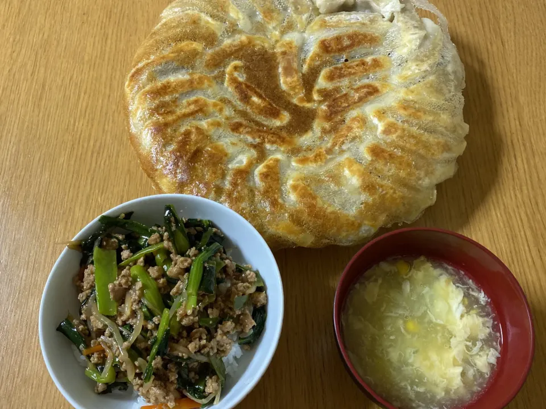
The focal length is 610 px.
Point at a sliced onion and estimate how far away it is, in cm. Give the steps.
Position in the image: (117, 339)
Edge pixels: (93, 296), (134, 376)
Apparent size = √((134 - 93)² + (376 - 296)²) = 90 px
True size ≈ 5.3 cm
Distance = focal length × true size / apparent size = 610 × 5.3 / 90 = 35.9 cm
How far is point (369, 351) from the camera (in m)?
0.386
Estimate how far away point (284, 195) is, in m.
0.412
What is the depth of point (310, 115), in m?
0.439
